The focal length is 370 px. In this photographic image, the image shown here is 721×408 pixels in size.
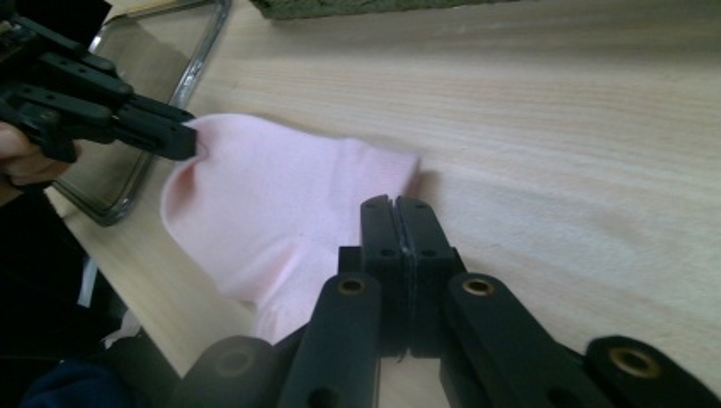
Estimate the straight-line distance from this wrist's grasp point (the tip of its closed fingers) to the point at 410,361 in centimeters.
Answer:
4.3

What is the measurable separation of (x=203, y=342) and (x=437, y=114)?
147 mm

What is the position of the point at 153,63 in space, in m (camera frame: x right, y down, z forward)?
(-0.184, -0.126, 0.329)

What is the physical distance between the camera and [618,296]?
0.306 feet

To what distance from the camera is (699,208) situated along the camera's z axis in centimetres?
9.0

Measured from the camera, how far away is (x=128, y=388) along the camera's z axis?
0.970ft

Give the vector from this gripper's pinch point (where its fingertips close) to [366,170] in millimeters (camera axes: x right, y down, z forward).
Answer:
(-6, -21, 26)

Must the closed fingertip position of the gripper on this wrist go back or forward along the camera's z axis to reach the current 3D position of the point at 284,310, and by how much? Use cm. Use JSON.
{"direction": "forward", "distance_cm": 2.6}

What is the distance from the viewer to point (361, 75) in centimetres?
17.4

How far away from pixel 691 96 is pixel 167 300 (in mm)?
233

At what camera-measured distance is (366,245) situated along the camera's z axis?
8.2 cm

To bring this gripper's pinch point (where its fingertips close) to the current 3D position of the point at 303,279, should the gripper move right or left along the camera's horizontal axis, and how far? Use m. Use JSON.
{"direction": "left", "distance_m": 0.030}

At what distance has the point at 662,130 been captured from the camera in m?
0.099

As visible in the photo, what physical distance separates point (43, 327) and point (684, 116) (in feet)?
1.963

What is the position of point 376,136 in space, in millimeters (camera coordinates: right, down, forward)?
(7, -28, 155)

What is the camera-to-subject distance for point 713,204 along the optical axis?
3.50 inches

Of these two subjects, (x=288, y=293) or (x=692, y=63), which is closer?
(x=692, y=63)

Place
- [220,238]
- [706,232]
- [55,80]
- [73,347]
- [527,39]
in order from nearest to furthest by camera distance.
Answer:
1. [706,232]
2. [527,39]
3. [220,238]
4. [55,80]
5. [73,347]

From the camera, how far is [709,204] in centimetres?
8.9

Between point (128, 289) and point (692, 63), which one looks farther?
point (128, 289)

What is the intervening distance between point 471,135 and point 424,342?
0.262ft

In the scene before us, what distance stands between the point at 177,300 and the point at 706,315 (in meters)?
0.209

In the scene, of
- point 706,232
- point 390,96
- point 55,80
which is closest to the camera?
point 706,232

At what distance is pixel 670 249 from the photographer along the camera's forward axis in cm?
9.1

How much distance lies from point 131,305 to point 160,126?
0.352 ft

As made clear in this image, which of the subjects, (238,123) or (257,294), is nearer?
(257,294)

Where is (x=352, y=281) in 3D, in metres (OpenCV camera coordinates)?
(-0.001, 0.015, 0.071)
